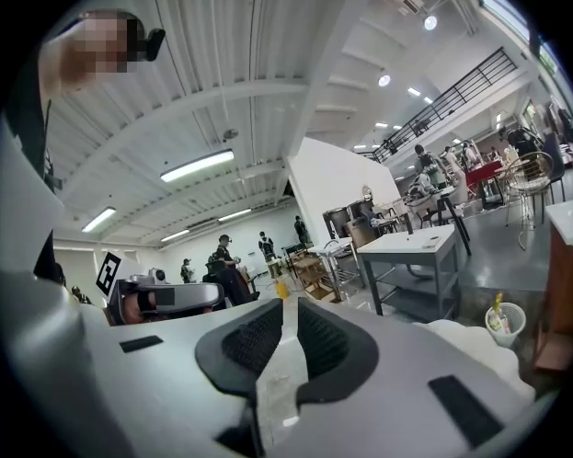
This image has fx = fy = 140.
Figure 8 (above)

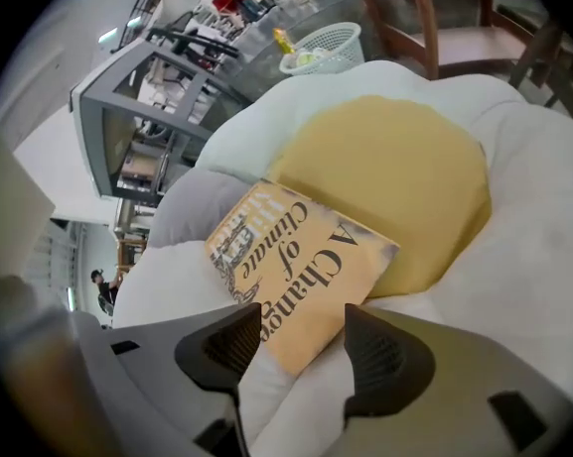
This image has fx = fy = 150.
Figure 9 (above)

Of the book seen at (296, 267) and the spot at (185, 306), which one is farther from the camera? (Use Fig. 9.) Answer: The spot at (185, 306) sits farther back.
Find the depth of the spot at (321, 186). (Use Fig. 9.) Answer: That's 0.2m.
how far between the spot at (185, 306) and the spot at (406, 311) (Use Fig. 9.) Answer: 0.3m or so.
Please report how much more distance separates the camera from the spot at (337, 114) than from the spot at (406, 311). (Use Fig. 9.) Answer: Just about 0.1m.
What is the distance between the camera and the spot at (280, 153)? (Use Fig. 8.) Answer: Maybe 3.0m.
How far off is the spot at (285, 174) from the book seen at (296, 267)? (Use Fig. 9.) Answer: It comes to 0.2m.
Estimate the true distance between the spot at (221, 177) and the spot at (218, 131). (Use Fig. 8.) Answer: About 1.3m apart.
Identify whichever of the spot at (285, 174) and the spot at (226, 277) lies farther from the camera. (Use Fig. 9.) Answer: The spot at (285, 174) lies farther out.
